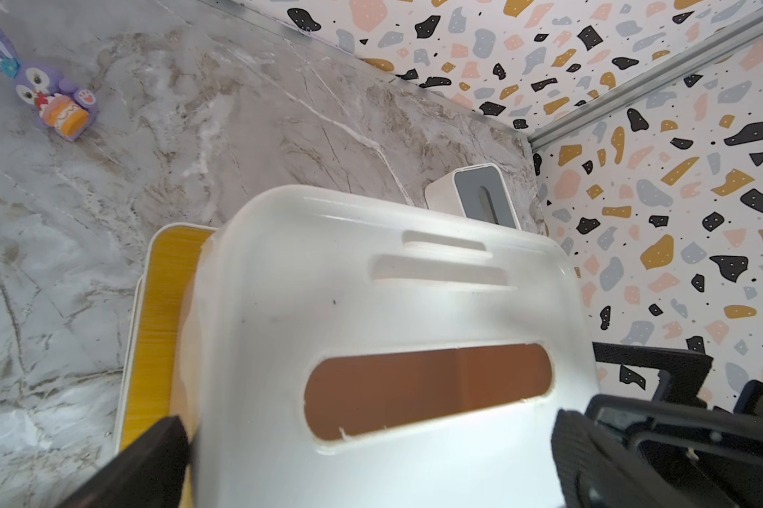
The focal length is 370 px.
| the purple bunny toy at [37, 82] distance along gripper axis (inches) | 10.0 |
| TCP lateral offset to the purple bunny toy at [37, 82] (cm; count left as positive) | +27.4 |
